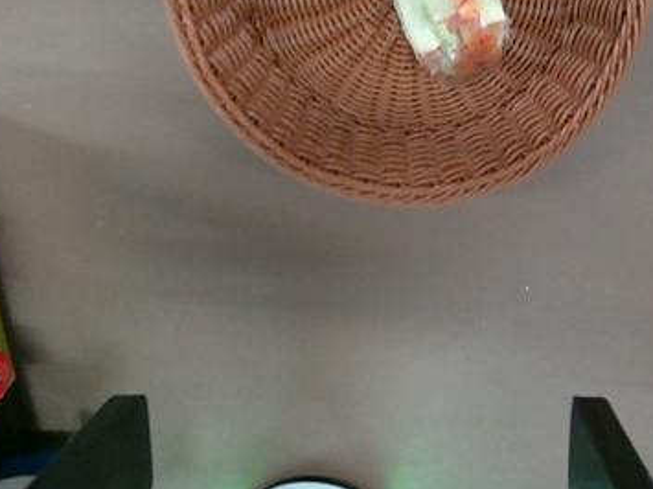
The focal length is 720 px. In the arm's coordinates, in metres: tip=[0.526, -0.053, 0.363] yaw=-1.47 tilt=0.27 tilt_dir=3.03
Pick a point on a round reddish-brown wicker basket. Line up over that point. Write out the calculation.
Round reddish-brown wicker basket: at (280, 8)
Where the gripper would land: (428, 35)
Error right in the image ≈ -0.098 m
Error up in the image ≈ 0.021 m
Image right, in the arm's axes = (cos(yaw), sin(yaw)) = (cos(-1.47), sin(-1.47)) = (0.101, -0.995)
Image up, in the arm's axes = (-sin(yaw), cos(yaw)) = (0.995, 0.101)
Move = error right × image right + error up × image up = -0.098 × (0.101, -0.995) + 0.021 × (0.995, 0.101) = (0.011, 0.100) m
Target = tip + move = (0.526, -0.053) + (0.011, 0.100) = (0.537, 0.047) m
Length of the move = √(0.011² + 0.100²) = 0.101 m
Lined up before moving (within 0.02 m)? 0.101 ≥ 0.02, so no
